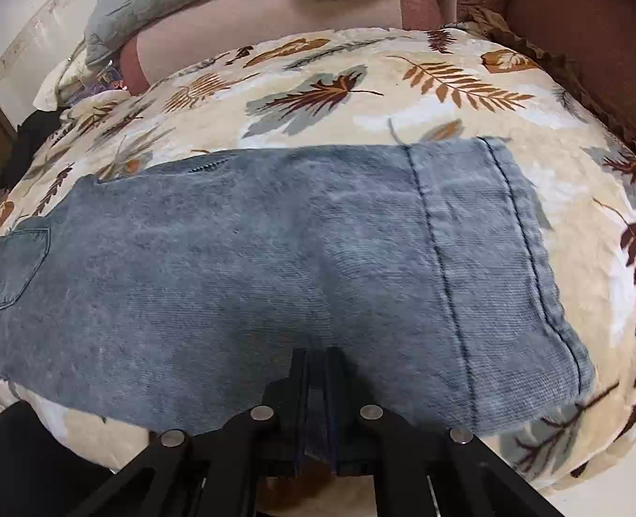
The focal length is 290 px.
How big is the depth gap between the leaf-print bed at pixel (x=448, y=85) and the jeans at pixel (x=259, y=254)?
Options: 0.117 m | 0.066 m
0.117 m
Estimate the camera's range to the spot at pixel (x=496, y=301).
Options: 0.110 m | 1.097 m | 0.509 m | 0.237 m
0.110 m
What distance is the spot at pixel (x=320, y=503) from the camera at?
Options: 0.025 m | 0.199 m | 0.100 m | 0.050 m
0.100 m
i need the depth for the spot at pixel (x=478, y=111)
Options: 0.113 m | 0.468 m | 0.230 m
0.230 m
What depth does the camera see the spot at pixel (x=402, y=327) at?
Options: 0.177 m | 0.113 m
0.113 m
